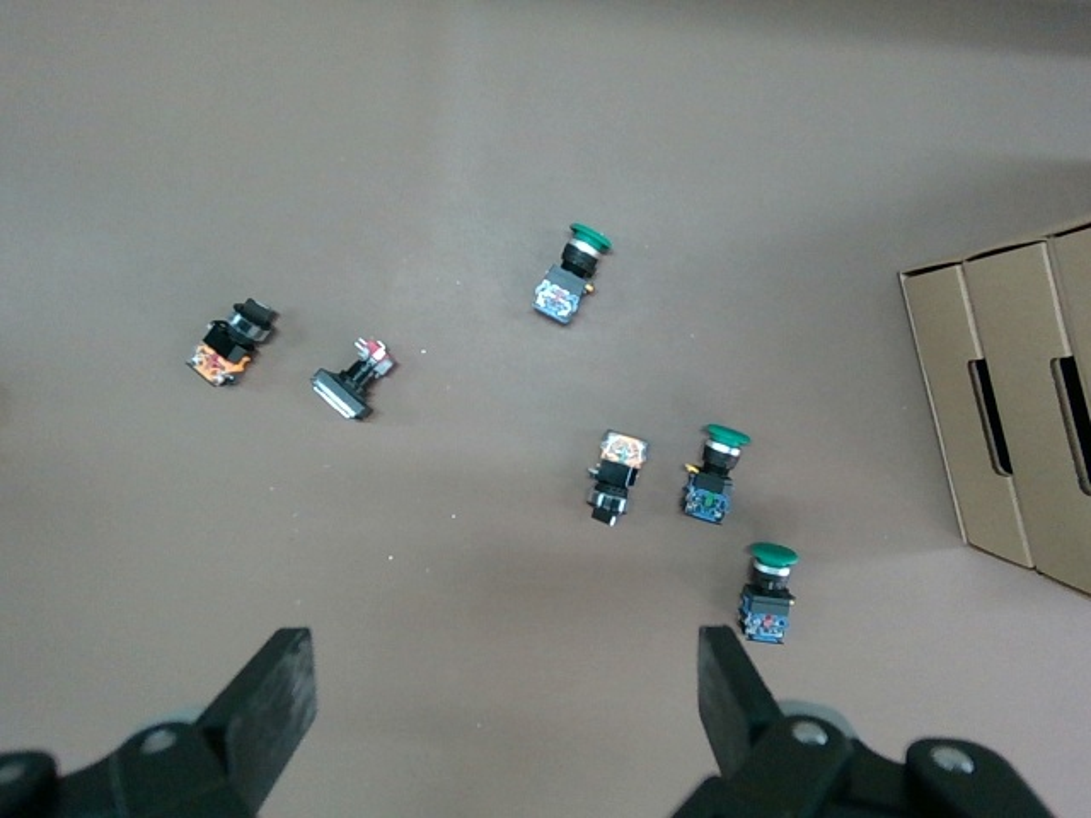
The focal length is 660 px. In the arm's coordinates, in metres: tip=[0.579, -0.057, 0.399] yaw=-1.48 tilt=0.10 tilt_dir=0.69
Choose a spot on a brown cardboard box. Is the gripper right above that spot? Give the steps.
Brown cardboard box: at (998, 316)
Spot straight below the gripper: (560, 465)
Error right in the image ≈ 0.301 m
Error up in the image ≈ 0.110 m
Image right, in the arm's axes = (cos(yaw), sin(yaw)) = (cos(-1.48), sin(-1.48)) = (0.091, -0.996)
Image up, in the arm's axes = (-sin(yaw), cos(yaw)) = (0.996, 0.091)
Move = error right · image right + error up · image up = 0.301 · (0.091, -0.996) + 0.110 · (0.996, 0.091) = (0.137, -0.290) m
Target = tip + move = (0.579, -0.057) + (0.137, -0.290) = (0.716, -0.347) m
Distance to move = √(0.137² + (-0.290)²) = 0.321 m
Lined up (within 0.02 m)? 0.321 ≥ 0.02, so no
